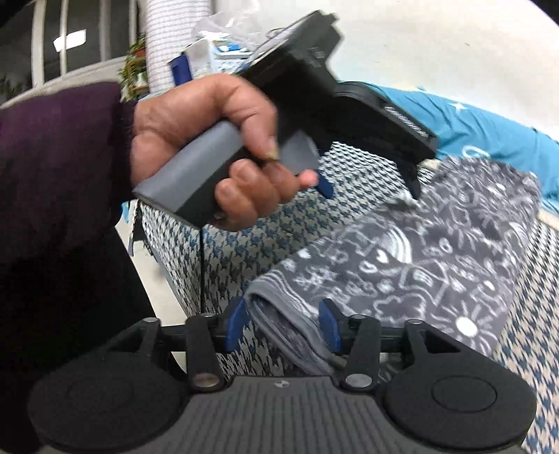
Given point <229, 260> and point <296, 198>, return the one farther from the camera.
point <296, 198>
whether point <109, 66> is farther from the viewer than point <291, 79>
Yes.
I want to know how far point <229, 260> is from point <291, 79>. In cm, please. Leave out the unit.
20
